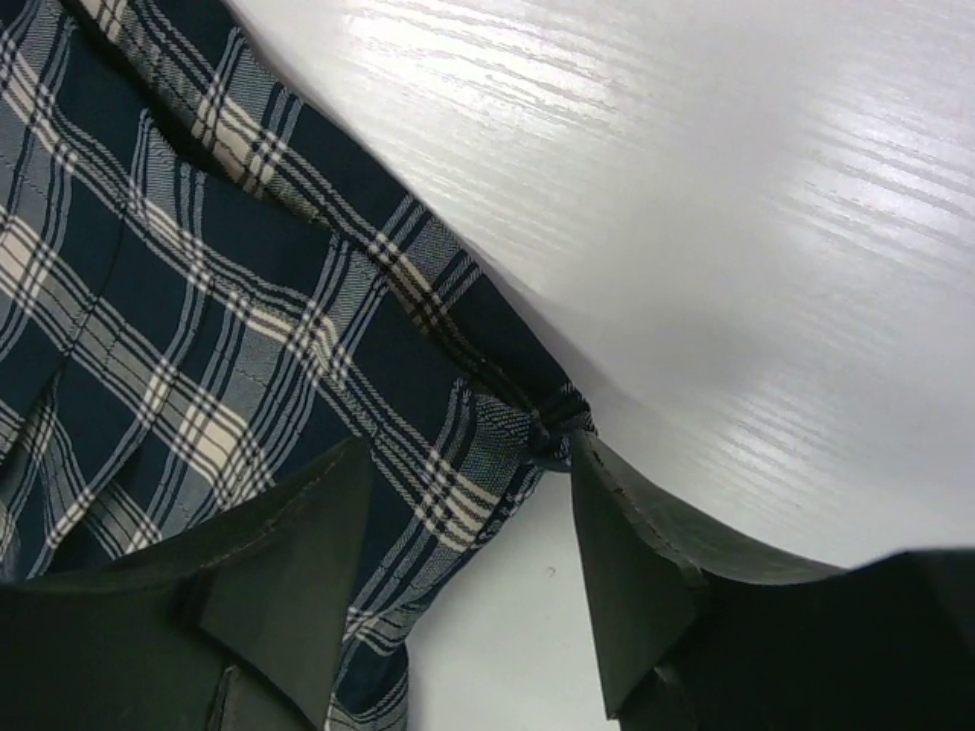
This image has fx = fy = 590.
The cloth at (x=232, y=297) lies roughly 13.1 centimetres from the fingertips.
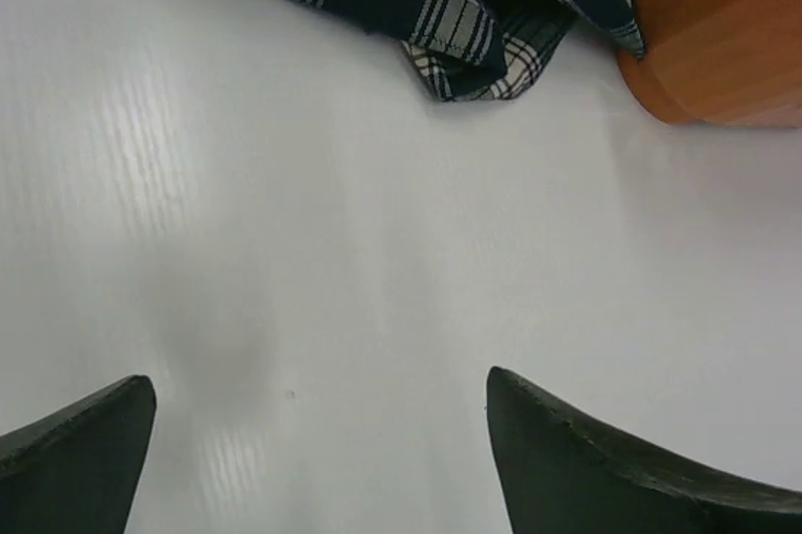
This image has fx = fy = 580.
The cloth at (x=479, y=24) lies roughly 22.9 centimetres from the fingertips.
